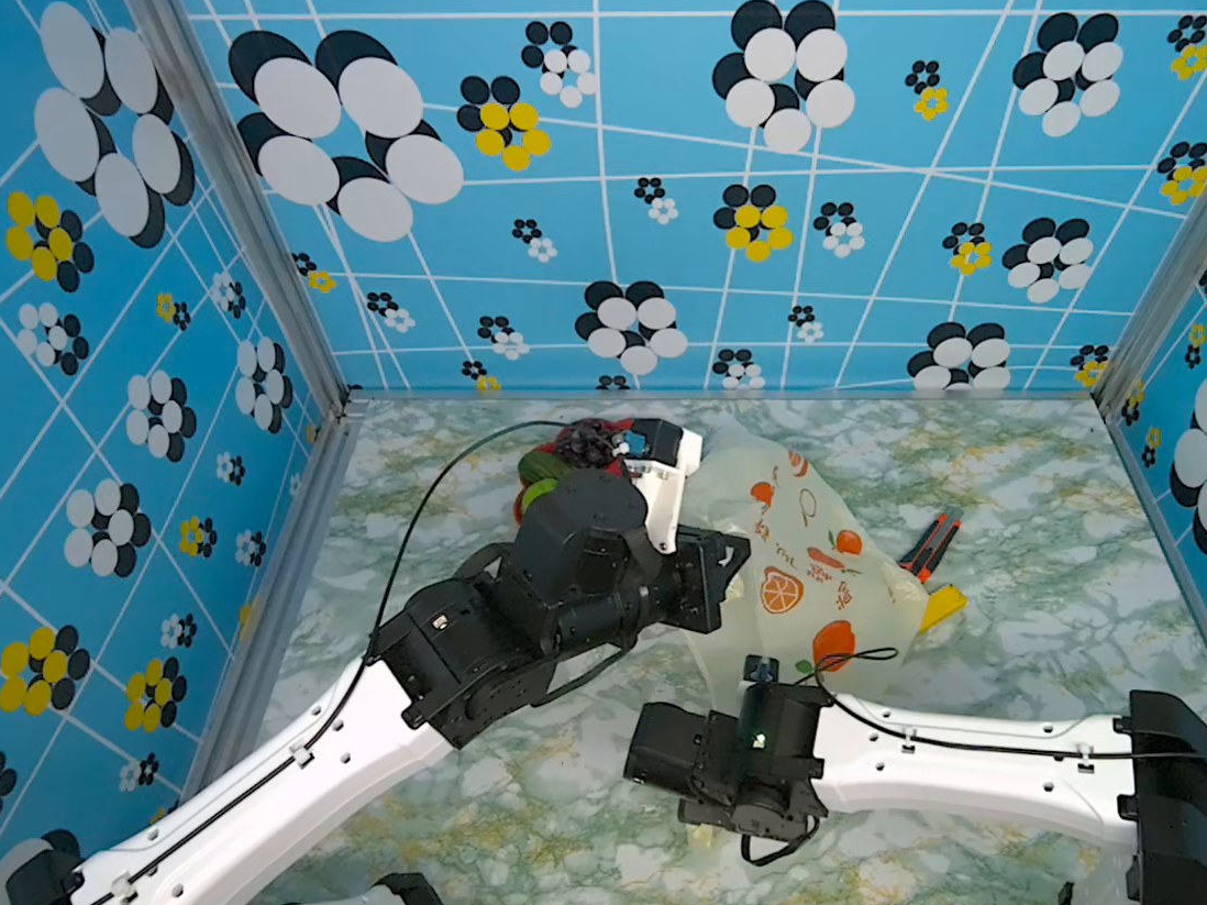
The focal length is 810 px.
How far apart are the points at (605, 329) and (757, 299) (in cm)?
22.7
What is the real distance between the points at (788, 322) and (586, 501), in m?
0.777
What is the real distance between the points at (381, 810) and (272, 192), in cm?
74.8
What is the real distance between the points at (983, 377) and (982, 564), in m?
0.344
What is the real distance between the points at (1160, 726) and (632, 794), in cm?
55.6
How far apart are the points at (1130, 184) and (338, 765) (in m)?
1.073
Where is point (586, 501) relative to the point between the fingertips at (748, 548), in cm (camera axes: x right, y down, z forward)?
-11.0, -4.4, -17.8
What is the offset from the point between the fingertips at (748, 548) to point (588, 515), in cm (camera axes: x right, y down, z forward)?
-10.8, -3.7, -18.6
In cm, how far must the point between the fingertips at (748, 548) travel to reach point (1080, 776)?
28.0
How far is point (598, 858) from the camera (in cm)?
82.1
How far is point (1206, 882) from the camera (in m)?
0.412
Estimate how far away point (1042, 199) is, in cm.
101.6
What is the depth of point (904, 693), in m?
0.916
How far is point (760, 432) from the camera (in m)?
1.196
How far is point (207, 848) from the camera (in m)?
0.403
